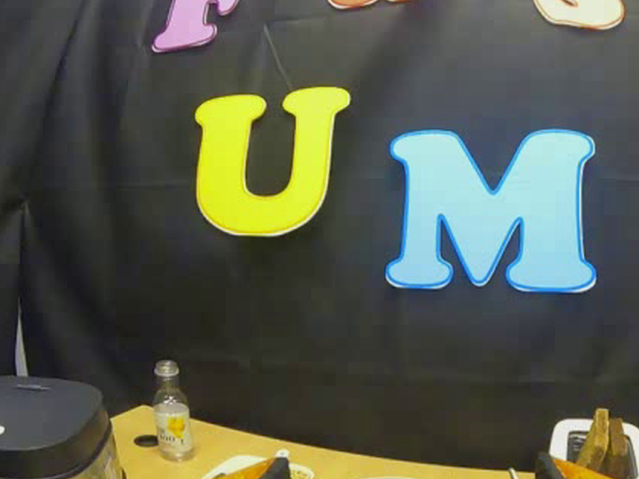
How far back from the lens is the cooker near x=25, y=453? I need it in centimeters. ~40.4 cm
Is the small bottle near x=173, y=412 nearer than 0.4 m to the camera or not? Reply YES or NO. NO
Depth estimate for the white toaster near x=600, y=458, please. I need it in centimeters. ~40.4 cm
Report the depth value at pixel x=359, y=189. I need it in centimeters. ~85.6 cm
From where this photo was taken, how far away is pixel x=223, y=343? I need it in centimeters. ~92.7 cm
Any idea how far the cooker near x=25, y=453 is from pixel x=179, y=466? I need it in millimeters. ~372 mm
